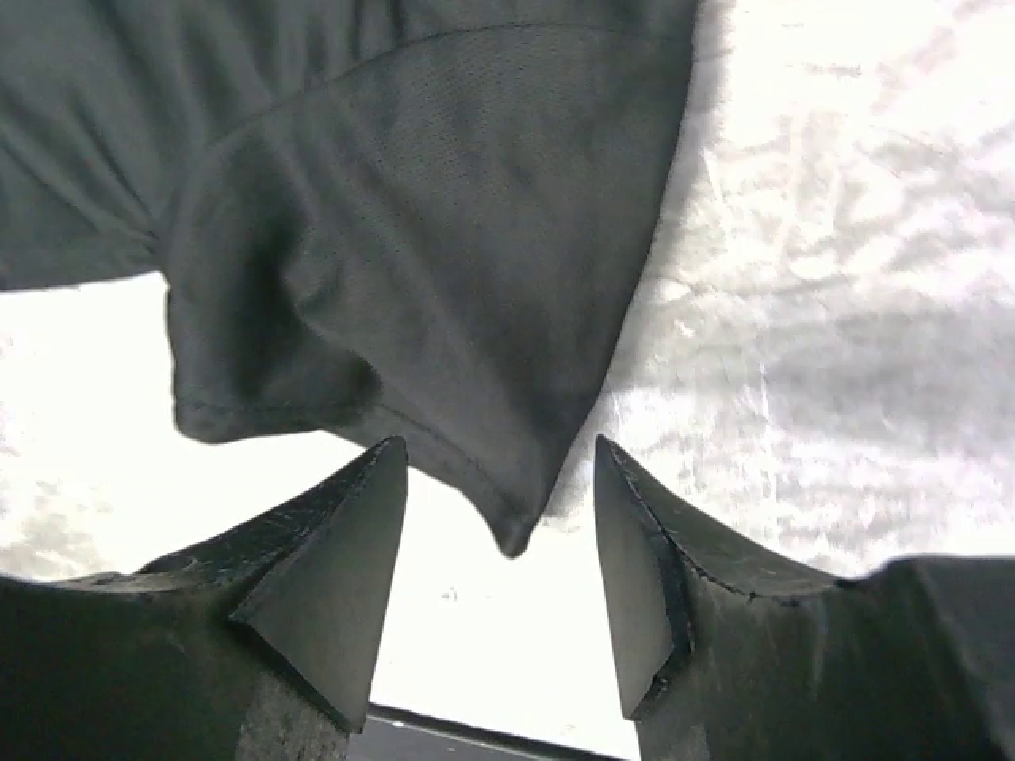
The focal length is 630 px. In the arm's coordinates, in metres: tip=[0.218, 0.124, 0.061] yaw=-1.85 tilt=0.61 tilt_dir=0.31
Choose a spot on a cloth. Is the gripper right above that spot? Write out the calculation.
Cloth: at (511, 531)
Spot straight below the gripper: (554, 391)
Gap right in the picture ~ -0.013 m
Gap up in the picture ~ -0.050 m
Picture right, in the arm's axes = (cos(yaw), sin(yaw)) = (cos(-1.85), sin(-1.85)) = (-0.276, -0.961)
Picture up, in the arm's axes = (-sin(yaw), cos(yaw)) = (0.961, -0.276)
Move = gap right * picture right + gap up * picture up = -0.013 * (-0.276, -0.961) + (-0.050) * (0.961, -0.276) = (-0.044, 0.026) m
Goal = tip + move = (0.218, 0.124) + (-0.044, 0.026) = (0.174, 0.150) m
Distance to move = sqrt((-0.044)**2 + 0.026**2) = 0.051 m
Lined up (within 0.02 m)? 0.051 >= 0.02, so no
